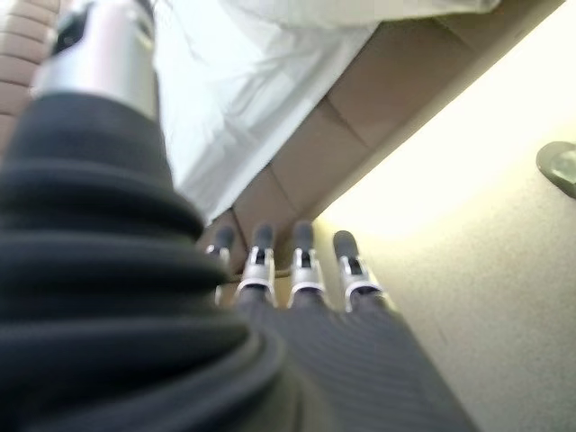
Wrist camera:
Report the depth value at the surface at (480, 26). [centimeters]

38.9 centimeters

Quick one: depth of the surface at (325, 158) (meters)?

0.558 meters

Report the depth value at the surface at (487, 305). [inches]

20.3 inches

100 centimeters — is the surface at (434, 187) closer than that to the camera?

yep

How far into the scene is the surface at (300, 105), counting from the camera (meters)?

0.553 meters

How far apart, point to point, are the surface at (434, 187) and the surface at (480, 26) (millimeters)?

287 millimeters

